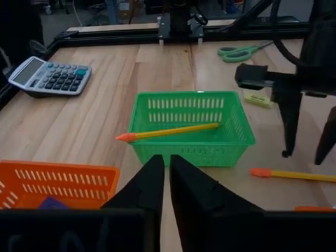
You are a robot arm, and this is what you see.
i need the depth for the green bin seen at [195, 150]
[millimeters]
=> It's 283 millimeters away.
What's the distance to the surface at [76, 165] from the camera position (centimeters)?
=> Roughly 24.7 centimeters.
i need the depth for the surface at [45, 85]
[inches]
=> 17.7 inches.
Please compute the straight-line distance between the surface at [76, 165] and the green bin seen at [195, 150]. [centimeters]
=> My estimate is 14.2 centimeters.
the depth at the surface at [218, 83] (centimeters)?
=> Around 47.7 centimeters.
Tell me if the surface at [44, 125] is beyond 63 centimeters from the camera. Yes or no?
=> No.
